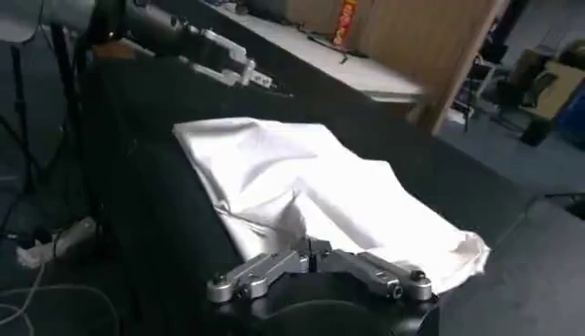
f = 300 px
Query: Estimate the camera's range to the spot at pixel x=262, y=160.
Result: 34 centimeters
Query: Estimate the camera's range to the spot at pixel x=266, y=56.
Result: 89 centimeters
Query: Estimate the camera's range to the spot at pixel x=491, y=142.
Result: 382 centimeters
Query: Estimate the camera's range to the spot at pixel x=504, y=180.
Result: 55 centimeters
Query: Estimate the camera's range to the spot at pixel x=550, y=246.
Result: 39 centimeters
